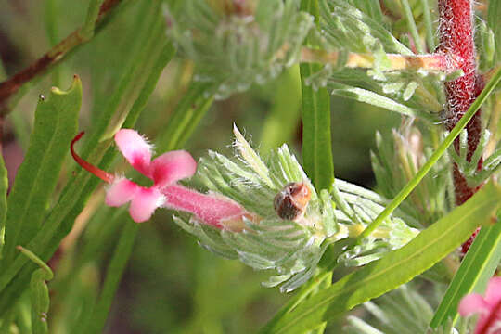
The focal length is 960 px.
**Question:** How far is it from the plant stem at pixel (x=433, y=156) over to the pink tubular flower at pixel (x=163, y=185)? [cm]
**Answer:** 2.7 centimetres

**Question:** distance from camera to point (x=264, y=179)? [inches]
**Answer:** 3.9 inches

